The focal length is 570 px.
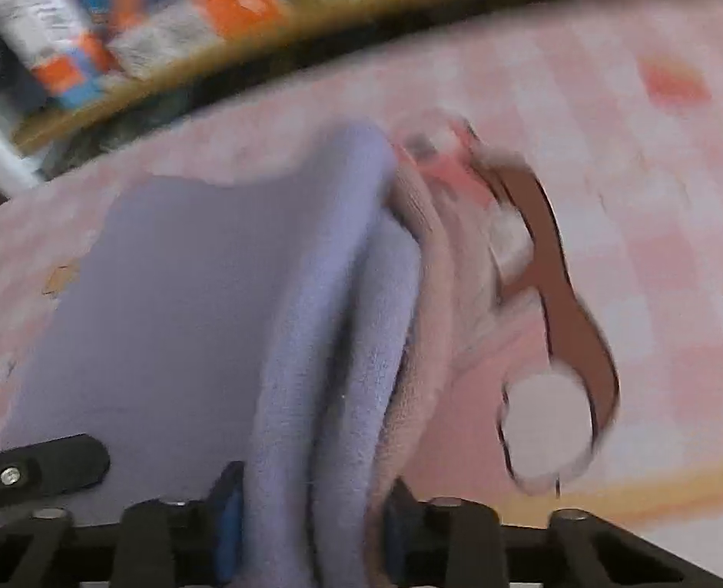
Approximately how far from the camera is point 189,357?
0.570 feet

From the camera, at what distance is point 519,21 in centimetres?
35.2

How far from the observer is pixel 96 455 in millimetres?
153

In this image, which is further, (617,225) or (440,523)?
(617,225)

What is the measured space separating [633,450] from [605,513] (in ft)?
0.075

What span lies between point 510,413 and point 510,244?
0.259ft

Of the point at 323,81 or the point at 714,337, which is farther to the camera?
the point at 323,81

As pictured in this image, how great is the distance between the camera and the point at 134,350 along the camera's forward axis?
0.598ft

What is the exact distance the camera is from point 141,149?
0.445 metres

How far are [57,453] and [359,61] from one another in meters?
0.337

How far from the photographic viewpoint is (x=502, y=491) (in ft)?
0.572

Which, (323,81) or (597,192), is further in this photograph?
(323,81)

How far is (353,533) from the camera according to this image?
0.103m

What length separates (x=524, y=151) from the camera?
271 mm

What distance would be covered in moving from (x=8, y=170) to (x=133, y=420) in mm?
471

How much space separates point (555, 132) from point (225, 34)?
11.05 inches

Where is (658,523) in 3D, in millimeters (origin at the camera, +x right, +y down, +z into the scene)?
(92, 67, 148)

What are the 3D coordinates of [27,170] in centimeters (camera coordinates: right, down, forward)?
(-34.0, -13.5, 51.1)

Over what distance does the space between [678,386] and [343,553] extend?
0.134 meters

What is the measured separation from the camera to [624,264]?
21.0 centimetres

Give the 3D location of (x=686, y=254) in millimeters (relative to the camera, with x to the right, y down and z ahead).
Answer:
(130, -18, 202)

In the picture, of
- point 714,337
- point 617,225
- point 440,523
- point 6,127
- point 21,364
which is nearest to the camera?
point 440,523

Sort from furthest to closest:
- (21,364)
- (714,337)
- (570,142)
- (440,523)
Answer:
(21,364), (570,142), (714,337), (440,523)
